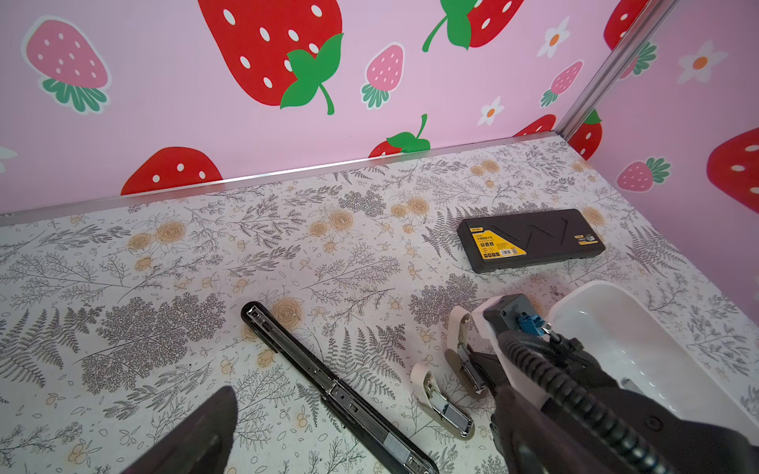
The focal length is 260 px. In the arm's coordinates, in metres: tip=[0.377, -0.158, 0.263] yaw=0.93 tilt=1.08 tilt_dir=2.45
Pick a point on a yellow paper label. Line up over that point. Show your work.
Yellow paper label: at (494, 247)
Where the gripper would land: (345, 434)
Gap right in the picture ~ 0.230 m
Gap up in the picture ~ 0.235 m
Picture right, in the arm's axes = (cos(yaw), sin(yaw)) = (cos(0.93), sin(0.93)) = (0.598, 0.802)
Picture up, in the arm's axes = (-sin(yaw), cos(yaw)) = (-0.802, 0.598)
Move = gap right * picture right + gap up * picture up = 0.230 * (0.598, 0.802) + 0.235 * (-0.802, 0.598) = (-0.051, 0.325) m
Target = tip + move = (0.377, -0.158) + (-0.051, 0.325) = (0.326, 0.167) m
Distance to move = sqrt((-0.051)**2 + 0.325**2) = 0.329 m
Already lined up (within 0.02 m)? 0.329 >= 0.02, so no
